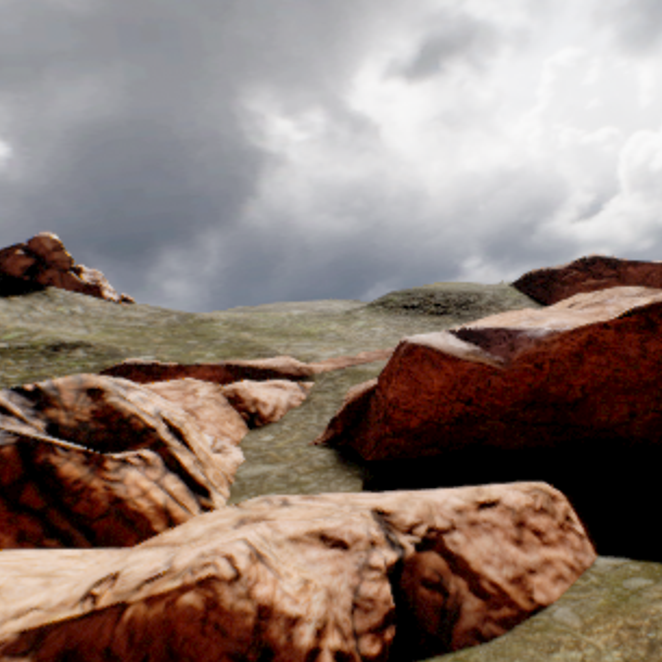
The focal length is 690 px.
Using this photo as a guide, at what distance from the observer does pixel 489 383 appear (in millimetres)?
29108

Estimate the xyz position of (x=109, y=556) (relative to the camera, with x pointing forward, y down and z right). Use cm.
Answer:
(2089, 622, -580)

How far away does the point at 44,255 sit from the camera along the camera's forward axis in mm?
83239

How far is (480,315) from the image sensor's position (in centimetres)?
6731

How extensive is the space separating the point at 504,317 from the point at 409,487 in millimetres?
9114

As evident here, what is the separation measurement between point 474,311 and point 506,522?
49.4m

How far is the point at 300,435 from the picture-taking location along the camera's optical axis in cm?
3747

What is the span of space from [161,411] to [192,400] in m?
8.71

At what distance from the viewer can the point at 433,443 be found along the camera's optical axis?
31.4 metres

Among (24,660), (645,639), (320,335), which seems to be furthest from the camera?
(320,335)

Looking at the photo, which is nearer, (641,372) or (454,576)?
(454,576)

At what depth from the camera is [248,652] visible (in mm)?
14268

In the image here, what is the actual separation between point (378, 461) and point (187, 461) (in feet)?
27.6

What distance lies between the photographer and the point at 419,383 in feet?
99.2

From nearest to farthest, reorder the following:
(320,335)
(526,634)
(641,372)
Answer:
(526,634) → (641,372) → (320,335)

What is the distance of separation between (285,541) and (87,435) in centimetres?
1267

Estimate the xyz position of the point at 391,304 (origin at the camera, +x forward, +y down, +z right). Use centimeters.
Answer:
(7644, -280, 726)

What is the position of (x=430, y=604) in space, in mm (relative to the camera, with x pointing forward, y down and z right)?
(17728, 6985, 2679)

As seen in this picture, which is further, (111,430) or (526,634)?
(111,430)

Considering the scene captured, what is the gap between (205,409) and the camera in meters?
38.5

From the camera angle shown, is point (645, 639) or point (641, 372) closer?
point (645, 639)

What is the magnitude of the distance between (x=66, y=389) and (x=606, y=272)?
58.8m

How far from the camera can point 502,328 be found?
2957 centimetres
